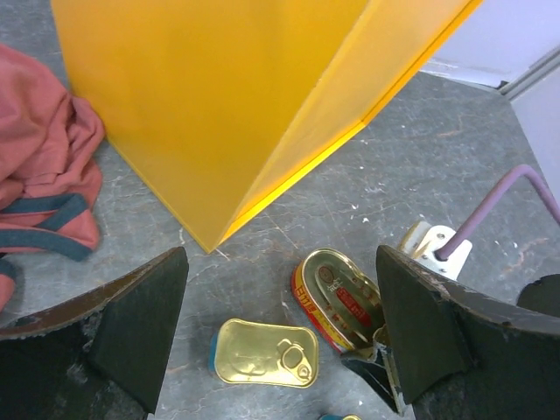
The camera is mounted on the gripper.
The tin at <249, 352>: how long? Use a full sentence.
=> The estimate for the length of the tin at <249, 352> is 104 millimetres.
